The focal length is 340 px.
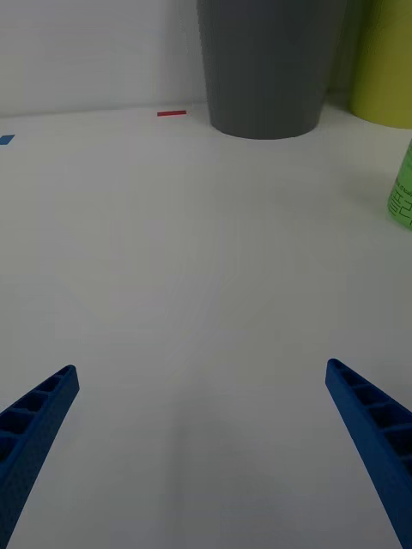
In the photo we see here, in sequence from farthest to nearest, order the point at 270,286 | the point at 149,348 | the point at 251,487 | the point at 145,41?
1. the point at 145,41
2. the point at 270,286
3. the point at 149,348
4. the point at 251,487

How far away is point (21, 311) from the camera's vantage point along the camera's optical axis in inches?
9.21

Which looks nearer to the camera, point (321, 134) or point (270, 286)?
point (270, 286)

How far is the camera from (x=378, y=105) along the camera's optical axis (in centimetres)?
44.4

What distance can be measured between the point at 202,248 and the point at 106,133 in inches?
12.04

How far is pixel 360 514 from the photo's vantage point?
140mm

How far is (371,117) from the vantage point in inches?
18.12

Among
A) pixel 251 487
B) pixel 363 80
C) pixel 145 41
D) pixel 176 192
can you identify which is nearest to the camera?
pixel 251 487

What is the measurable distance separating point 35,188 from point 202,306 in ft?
0.846

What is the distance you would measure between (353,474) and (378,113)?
461mm

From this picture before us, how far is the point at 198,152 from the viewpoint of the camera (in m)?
0.414

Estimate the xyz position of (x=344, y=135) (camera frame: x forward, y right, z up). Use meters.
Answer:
(0.432, 0.180, 0.181)

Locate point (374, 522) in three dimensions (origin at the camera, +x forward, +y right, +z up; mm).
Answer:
(138, 70, -102)

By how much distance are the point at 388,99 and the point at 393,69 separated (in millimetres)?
34

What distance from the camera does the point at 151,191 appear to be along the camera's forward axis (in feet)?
1.140

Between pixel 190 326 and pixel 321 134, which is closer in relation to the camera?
pixel 190 326

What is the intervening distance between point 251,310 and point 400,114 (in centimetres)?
38.2

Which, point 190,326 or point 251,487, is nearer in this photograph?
point 251,487

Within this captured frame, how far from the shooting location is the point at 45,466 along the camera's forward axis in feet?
0.526

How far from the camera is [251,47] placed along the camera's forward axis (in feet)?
1.193

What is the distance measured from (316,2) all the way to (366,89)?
162 mm

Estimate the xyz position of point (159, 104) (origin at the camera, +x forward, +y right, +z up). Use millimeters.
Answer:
(554, -75, 284)

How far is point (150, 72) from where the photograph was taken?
519 mm
